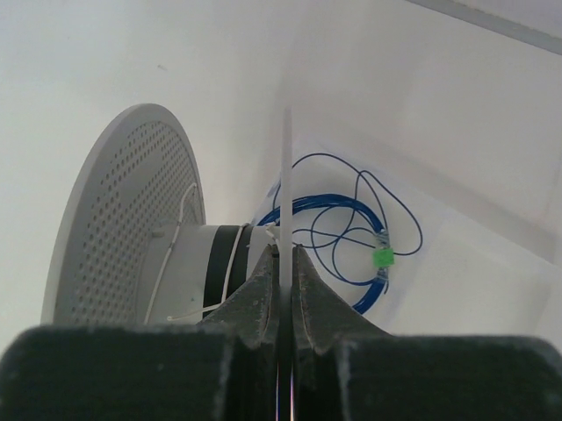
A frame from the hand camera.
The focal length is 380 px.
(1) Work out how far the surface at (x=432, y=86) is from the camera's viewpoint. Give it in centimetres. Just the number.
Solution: 40.3
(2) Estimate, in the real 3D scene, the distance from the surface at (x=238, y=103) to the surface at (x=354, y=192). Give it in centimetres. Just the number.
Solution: 15.2
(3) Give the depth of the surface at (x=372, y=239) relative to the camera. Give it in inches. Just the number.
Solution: 14.4
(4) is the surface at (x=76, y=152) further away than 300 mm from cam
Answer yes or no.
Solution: Yes
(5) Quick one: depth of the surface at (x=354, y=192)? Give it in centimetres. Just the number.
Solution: 37.9
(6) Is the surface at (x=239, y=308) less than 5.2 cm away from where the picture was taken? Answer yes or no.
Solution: No
